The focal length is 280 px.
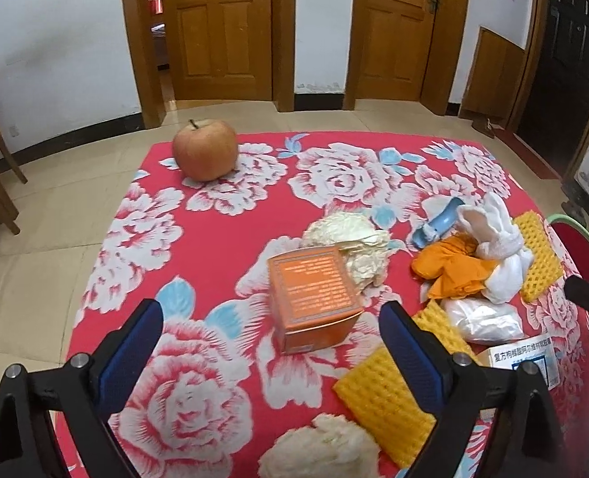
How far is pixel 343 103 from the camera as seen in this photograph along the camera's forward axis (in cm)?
171.9

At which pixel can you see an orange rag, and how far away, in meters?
(450, 268), 0.176 meters

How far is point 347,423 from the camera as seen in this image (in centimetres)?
11.9

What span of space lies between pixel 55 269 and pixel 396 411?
47.52 inches

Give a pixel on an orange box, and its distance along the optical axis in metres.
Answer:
(311, 295), 0.146 metres

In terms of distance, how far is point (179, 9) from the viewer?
1255 mm

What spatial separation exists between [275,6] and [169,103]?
3.633 feet

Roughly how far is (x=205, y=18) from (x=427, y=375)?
6.754 feet

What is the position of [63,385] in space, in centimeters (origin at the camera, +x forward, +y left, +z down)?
(4.4, 5.8, 4.0)

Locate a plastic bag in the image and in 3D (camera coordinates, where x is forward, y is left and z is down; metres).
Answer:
(481,318), at (0.153, -0.130, 0.056)

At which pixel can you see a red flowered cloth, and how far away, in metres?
(208,251), 0.219 metres

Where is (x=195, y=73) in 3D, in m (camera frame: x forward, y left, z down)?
(1.647, 0.704, -1.204)

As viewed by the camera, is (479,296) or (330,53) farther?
(330,53)

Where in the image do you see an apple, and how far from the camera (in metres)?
[206,148], 0.243 metres

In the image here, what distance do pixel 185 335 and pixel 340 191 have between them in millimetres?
199

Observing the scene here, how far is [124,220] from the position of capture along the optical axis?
0.774 feet

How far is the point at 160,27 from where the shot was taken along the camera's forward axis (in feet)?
5.062

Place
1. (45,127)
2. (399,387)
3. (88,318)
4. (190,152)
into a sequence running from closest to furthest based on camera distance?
(399,387)
(88,318)
(190,152)
(45,127)

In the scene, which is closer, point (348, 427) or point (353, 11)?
point (348, 427)

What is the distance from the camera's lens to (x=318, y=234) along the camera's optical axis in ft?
0.634

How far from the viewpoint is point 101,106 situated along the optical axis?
1.272 meters

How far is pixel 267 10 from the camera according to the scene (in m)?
1.280
